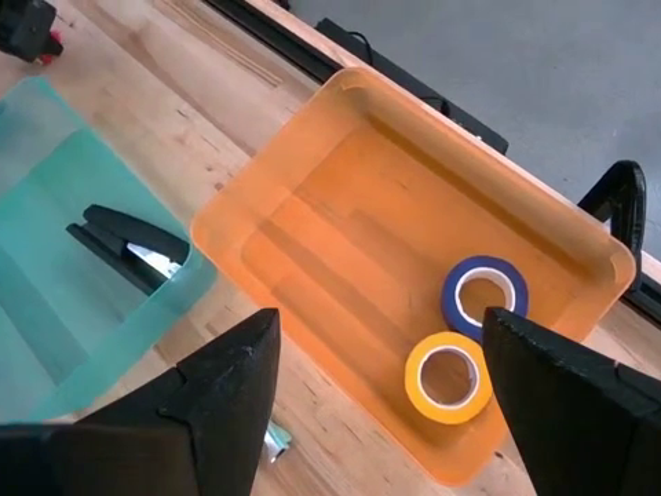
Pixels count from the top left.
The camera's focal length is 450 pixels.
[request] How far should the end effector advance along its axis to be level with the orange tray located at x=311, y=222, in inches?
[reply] About 10.8 in.
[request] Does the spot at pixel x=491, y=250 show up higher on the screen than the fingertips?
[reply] Yes.
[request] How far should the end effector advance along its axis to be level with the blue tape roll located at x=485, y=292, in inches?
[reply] About 8.6 in.
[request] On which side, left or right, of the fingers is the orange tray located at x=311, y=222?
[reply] Left.
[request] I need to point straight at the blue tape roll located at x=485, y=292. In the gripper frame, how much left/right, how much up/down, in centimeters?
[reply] 9.8 cm right, 9.8 cm down.
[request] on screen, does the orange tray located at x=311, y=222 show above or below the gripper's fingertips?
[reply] Above.
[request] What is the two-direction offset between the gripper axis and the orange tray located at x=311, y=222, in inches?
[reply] 1.6 in left, 2.3 in down.
